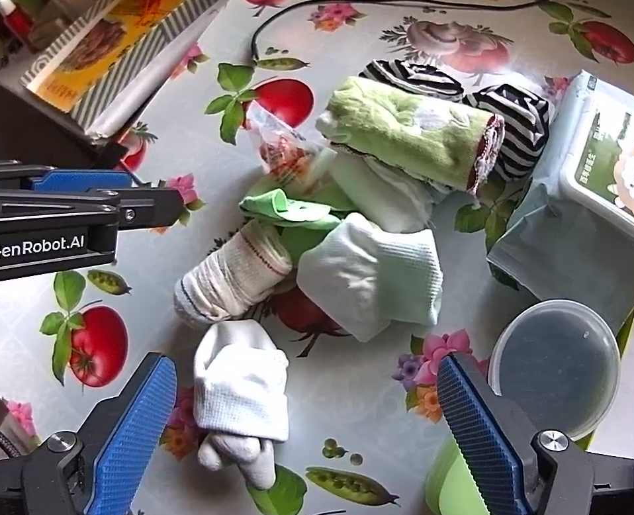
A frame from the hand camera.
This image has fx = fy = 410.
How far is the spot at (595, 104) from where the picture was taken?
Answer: About 205 millimetres.
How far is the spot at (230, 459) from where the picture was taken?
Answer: About 211 millimetres.
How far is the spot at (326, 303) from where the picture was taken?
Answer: About 238 millimetres.
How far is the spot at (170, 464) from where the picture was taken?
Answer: About 245 millimetres.
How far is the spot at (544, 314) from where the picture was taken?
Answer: About 176 millimetres.
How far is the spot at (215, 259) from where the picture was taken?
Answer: About 248 millimetres.
